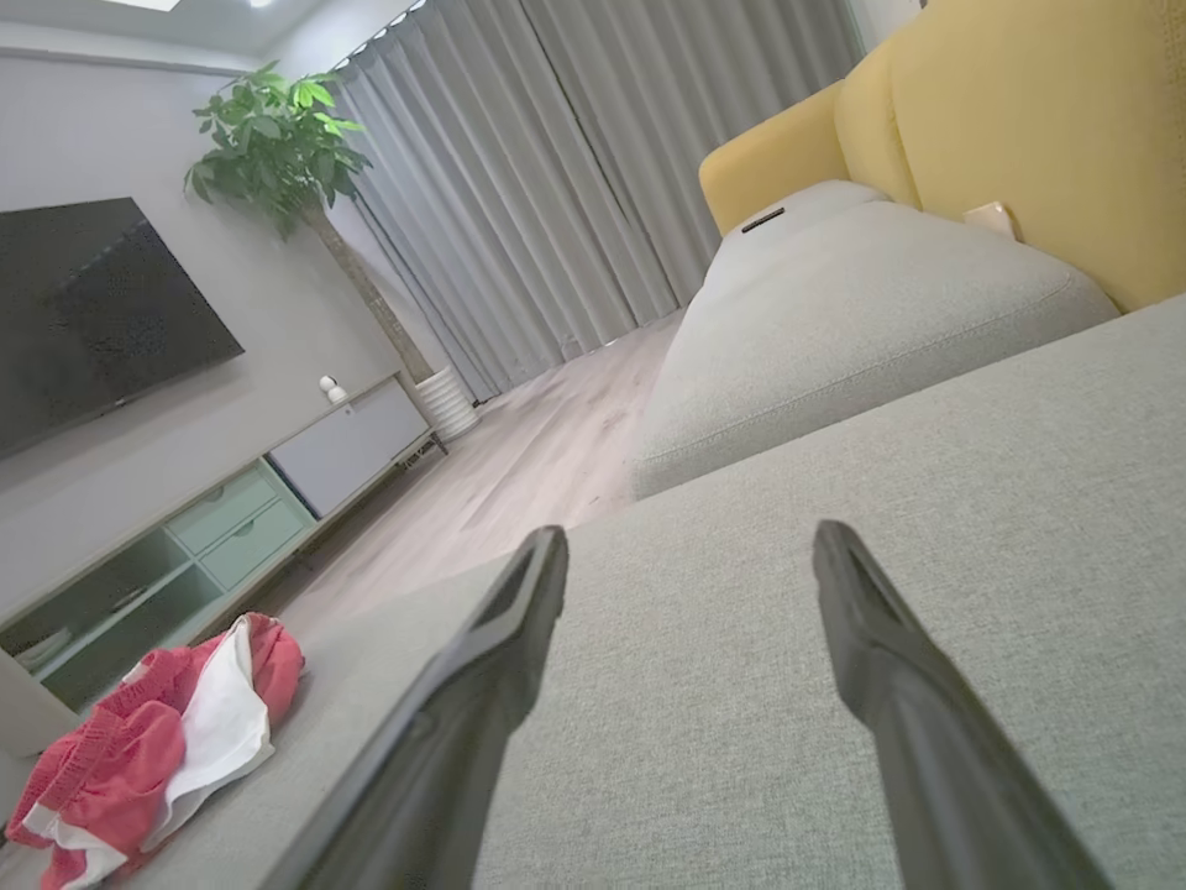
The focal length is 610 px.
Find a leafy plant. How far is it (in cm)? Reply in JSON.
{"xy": [281, 135], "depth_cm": 278.4}
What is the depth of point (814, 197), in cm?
205.2
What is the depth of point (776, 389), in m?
0.683
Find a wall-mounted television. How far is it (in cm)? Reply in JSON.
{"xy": [38, 322], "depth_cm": 194.2}
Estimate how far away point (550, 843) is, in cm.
24.1
